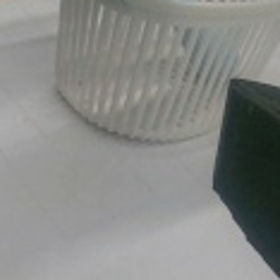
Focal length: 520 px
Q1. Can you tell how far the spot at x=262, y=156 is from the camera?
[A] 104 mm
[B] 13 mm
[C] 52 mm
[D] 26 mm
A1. [A] 104 mm

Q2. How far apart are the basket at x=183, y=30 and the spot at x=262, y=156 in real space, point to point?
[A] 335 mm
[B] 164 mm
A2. [B] 164 mm

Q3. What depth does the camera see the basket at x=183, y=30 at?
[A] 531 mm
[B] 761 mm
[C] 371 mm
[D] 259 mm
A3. [D] 259 mm

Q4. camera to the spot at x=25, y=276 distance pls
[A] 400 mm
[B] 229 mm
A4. [B] 229 mm

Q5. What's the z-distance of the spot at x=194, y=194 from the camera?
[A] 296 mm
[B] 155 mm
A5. [A] 296 mm

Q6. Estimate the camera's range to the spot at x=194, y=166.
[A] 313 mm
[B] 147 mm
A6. [A] 313 mm

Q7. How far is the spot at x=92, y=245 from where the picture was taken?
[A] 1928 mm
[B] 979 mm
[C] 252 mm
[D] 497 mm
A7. [C] 252 mm

